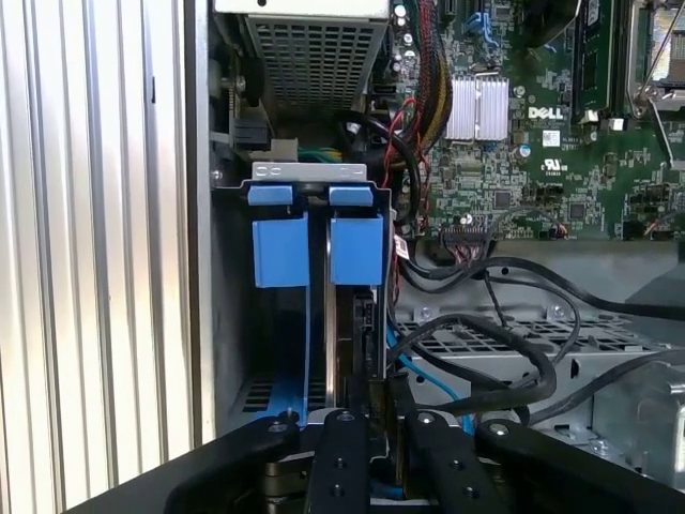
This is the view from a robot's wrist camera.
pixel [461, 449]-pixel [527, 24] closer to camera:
Pixel [461, 449]
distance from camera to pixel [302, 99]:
24.3 cm
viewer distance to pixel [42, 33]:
29.7 cm
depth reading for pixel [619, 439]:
21.8 cm
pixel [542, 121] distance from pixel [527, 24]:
6.6 cm
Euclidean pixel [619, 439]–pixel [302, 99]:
25.1 cm
